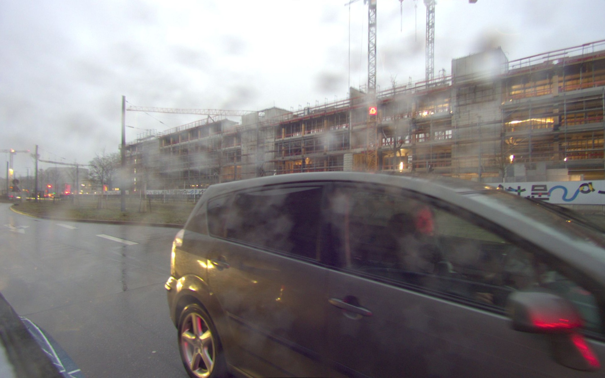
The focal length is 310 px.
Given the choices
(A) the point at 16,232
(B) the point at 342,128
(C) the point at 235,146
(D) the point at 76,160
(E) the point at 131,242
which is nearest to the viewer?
(E) the point at 131,242

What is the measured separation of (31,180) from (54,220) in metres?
53.8

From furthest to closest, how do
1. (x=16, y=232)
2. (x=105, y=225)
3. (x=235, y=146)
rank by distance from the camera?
(x=235, y=146)
(x=105, y=225)
(x=16, y=232)

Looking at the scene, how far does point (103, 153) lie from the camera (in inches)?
1195

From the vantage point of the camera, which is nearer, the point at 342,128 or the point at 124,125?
the point at 124,125

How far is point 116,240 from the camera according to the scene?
9.51m

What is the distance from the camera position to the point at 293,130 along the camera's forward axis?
69170mm

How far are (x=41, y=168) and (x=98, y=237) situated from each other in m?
52.9

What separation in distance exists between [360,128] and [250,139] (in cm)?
2839

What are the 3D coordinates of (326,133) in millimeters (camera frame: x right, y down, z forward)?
(5266, -9490, 56622)

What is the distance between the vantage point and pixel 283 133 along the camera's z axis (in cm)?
6419

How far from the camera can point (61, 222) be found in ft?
52.0

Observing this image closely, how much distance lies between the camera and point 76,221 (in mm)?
15631

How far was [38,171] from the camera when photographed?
54.1m

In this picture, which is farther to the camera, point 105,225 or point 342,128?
point 342,128

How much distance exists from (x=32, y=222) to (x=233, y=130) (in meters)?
61.2

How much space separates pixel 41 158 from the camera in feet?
178

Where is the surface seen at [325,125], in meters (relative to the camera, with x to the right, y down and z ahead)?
(4.91, -11.07, 56.95)

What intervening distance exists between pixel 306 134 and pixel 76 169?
121 feet

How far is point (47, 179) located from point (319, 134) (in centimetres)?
4600

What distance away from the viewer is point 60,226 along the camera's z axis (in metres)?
14.0

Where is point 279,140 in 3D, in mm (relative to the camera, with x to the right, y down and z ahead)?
(-3721, -9559, 64732)

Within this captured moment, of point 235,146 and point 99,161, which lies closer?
point 99,161
